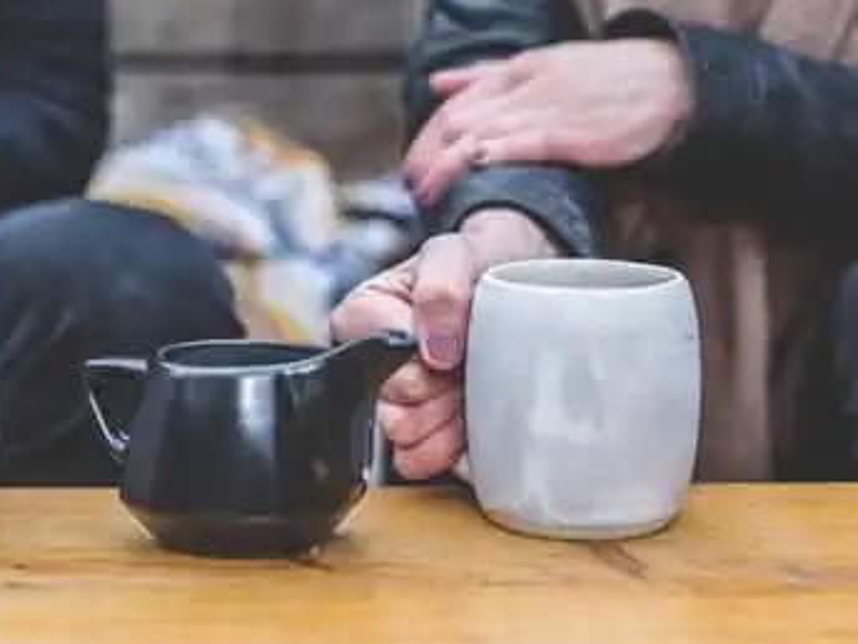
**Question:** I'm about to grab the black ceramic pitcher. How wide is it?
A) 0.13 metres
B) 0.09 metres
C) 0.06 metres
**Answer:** B

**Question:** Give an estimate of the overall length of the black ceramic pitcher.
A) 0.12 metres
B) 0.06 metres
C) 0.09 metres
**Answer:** A

